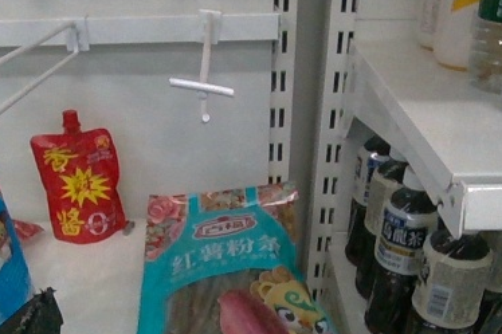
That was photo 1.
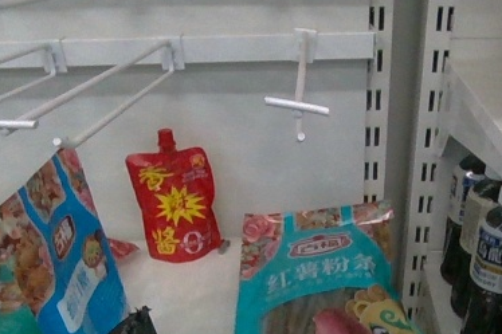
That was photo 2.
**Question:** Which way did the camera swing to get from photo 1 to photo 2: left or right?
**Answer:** Left

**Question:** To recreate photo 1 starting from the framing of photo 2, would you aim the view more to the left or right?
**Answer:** Right

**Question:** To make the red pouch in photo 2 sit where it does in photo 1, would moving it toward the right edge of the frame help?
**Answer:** No

